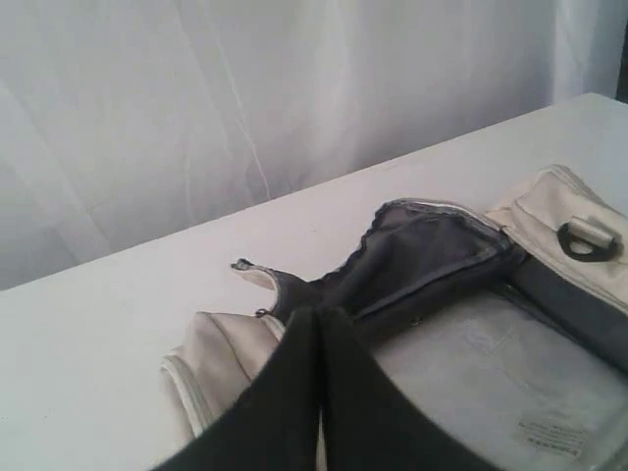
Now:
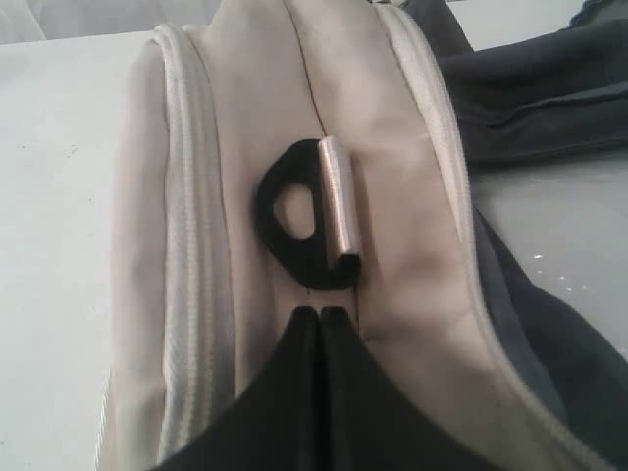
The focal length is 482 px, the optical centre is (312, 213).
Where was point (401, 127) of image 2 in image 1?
hidden
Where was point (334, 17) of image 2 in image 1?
[243, 338]
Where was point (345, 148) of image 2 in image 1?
hidden
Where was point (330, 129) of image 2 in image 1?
hidden
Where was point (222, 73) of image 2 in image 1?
[204, 403]
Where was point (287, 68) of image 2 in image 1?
[229, 379]
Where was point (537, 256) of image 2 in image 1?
hidden
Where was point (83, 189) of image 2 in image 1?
[69, 445]
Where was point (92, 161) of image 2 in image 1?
[65, 417]
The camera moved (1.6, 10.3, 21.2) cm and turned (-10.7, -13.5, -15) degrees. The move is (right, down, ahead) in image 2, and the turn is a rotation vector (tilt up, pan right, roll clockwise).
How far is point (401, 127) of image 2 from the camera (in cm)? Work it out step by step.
In image 1: hidden, so can't triangulate
Estimated depth ≈ 16.7 cm
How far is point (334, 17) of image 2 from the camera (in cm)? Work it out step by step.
In image 1: (243, 338)
Lens distortion: small
Corrected for the turn = (243, 338) rotated by (10.7, 13.5, 15) degrees = (339, 239)
Shift in y = 239 - 17 = 222 px
Pixels from centre = 239 - 213 = 26 px
Depth = (focal length × move down - pixels from centre × move ahead) / shift = (482 × 10.3 - 26 × 21.2) / 222 = (4964.6 - 551.2) / 222 = 4413.4 / 222 = 19.9 cm
